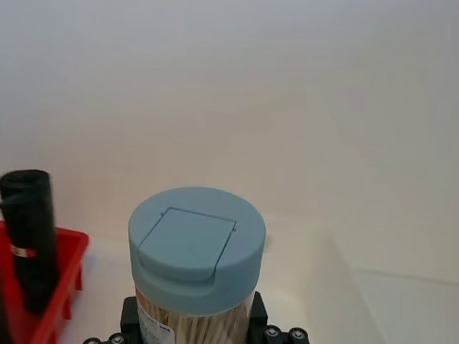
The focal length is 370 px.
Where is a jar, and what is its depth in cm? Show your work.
Location: (196, 238)
Edge pixels: (135, 287), (256, 283)
Size in the image = √((256 − 135)² + (287 − 283)²) = 121 px
True size ≈ 4.0 cm
Depth = focal length × true size / size in the image = 370 × 4.0 / 121 = 12.2 cm
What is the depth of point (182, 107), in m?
0.459
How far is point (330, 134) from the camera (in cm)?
46.2
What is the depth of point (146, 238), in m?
0.118
